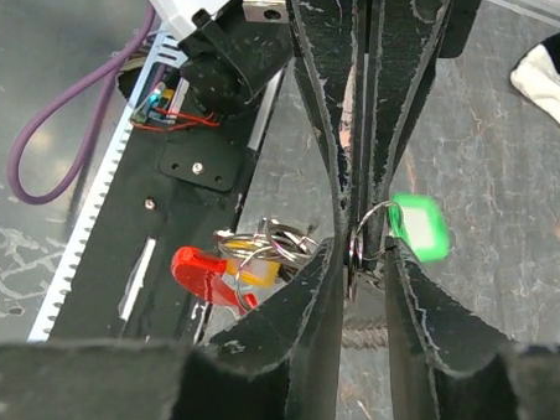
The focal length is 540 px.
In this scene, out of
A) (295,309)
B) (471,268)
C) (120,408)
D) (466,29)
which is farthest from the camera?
(471,268)

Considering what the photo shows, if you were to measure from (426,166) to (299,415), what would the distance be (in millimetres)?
510

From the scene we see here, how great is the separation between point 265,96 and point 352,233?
41.1 cm

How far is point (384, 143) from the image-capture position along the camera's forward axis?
0.467 feet

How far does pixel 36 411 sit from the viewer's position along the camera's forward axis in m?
0.04

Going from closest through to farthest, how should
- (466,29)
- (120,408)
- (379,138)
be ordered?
1. (120,408)
2. (379,138)
3. (466,29)

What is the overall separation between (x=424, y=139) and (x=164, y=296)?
0.983ft

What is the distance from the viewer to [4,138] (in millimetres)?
509

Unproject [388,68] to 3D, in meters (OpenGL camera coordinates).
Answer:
(0.028, 0.036, -0.134)

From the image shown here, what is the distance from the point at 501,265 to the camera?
52.6cm

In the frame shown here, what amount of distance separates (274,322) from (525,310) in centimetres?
50.2

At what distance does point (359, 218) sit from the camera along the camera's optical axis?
6.00 inches

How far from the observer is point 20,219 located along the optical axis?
493mm

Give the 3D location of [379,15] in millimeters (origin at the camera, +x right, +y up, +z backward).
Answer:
(25, 48, -128)

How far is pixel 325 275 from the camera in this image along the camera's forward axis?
0.376 ft

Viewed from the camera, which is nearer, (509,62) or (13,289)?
(13,289)

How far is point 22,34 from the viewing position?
53.5 cm

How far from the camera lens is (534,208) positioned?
0.55 metres

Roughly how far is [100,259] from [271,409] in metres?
0.47

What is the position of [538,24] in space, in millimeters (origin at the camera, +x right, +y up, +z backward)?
(317, 229, -609)

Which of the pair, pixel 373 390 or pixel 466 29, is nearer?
pixel 466 29

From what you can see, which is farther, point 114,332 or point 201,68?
point 114,332

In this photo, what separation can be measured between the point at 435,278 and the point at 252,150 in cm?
21.9
